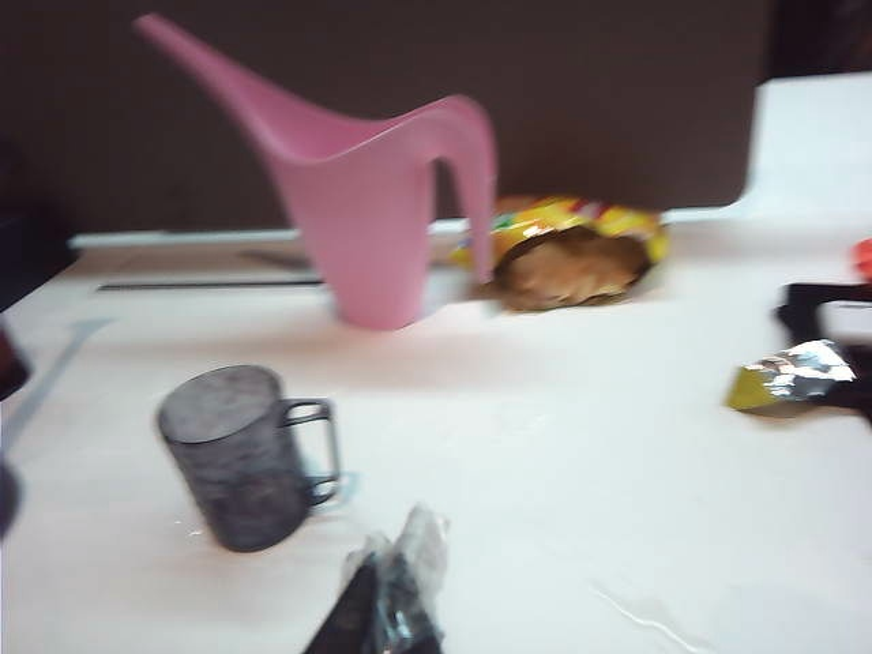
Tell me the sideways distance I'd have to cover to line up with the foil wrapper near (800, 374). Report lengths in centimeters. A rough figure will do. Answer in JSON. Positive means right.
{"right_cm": 26}

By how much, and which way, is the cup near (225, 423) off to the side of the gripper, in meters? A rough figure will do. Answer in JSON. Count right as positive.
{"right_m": -0.13}

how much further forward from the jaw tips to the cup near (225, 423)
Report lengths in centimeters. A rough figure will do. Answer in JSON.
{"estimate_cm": 22}

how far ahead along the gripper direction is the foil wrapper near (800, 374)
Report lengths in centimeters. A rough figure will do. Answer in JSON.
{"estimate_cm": 30}

